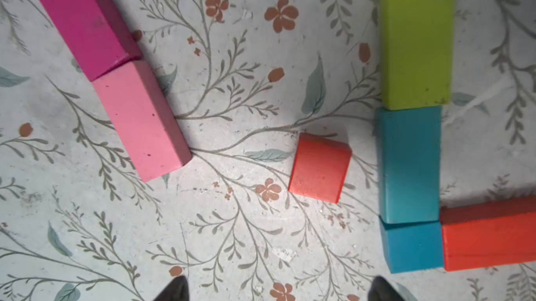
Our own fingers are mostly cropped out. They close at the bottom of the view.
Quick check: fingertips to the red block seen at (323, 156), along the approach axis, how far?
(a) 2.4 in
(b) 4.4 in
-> (a) 2.4 in
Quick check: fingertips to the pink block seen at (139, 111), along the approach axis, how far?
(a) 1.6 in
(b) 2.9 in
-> (b) 2.9 in
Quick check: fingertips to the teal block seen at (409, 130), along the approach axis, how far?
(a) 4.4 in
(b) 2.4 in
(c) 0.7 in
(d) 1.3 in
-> (b) 2.4 in
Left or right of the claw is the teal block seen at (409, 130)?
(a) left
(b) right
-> (b) right
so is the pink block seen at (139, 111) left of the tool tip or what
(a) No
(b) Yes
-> (b) Yes
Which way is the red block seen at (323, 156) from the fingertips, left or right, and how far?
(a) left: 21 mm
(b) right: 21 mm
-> (b) right: 21 mm
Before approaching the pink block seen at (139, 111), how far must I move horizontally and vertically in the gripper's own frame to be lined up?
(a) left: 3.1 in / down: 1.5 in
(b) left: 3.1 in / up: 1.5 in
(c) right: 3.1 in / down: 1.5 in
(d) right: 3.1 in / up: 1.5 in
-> (b) left: 3.1 in / up: 1.5 in
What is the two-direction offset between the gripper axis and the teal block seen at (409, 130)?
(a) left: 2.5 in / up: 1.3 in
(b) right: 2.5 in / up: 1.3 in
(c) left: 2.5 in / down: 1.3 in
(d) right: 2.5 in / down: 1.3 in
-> (b) right: 2.5 in / up: 1.3 in
